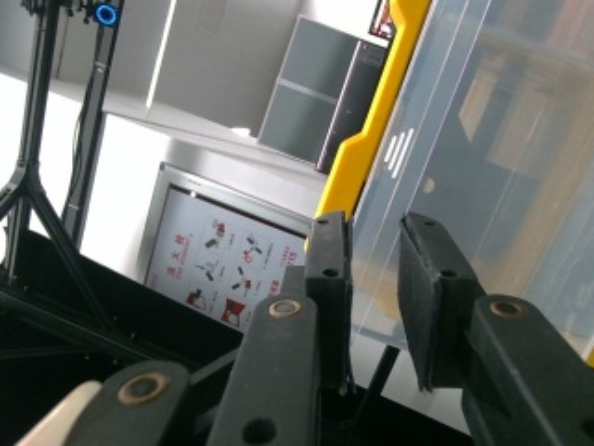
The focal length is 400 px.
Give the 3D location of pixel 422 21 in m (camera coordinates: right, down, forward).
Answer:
(0.057, -0.092, 0.178)

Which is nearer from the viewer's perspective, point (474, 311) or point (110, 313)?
point (474, 311)

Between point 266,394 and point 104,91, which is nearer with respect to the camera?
point 266,394

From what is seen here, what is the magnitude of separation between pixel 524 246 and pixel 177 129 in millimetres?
1749

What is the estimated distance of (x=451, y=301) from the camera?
0.07 meters

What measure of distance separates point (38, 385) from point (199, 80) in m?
1.67

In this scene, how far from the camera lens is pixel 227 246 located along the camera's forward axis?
1.58 metres

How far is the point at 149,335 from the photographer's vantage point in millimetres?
1446

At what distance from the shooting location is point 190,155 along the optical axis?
155.7cm

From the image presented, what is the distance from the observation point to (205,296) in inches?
65.03

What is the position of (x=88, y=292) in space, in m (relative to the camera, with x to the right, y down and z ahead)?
(-0.706, 0.237, 1.427)

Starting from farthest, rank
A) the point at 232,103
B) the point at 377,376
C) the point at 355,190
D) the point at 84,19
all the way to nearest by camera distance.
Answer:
the point at 232,103 > the point at 84,19 > the point at 377,376 > the point at 355,190

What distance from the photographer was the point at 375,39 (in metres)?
1.63

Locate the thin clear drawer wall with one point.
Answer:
(513, 168)

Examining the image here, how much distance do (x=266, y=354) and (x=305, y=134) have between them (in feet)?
6.55

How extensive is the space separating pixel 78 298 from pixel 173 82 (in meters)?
1.27

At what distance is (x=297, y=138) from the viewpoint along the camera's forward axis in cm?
201.9

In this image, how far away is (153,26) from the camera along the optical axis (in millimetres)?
2068
